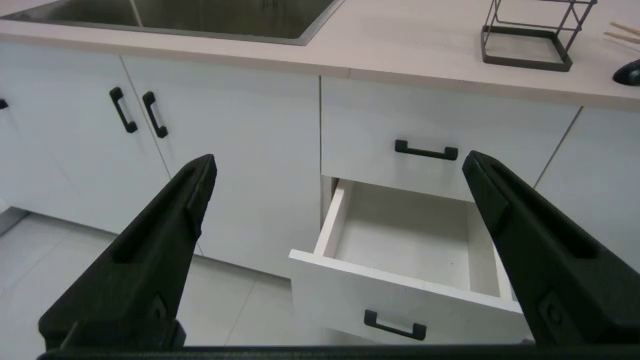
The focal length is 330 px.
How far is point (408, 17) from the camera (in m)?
0.682
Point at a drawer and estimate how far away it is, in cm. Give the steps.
Pixel: (376, 114)
Endpoints: (322, 130), (550, 156)
Apparent size = √((550 - 322)² + (156 - 130)²) = 229 px
True size ≈ 36.3 cm
Distance from the camera = focal length · true size / apparent size = 330 · 36.3 / 229 = 52.3 cm
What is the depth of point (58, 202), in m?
1.024
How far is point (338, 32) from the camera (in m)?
0.602
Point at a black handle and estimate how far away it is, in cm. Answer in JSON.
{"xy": [418, 334], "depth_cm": 54.0}
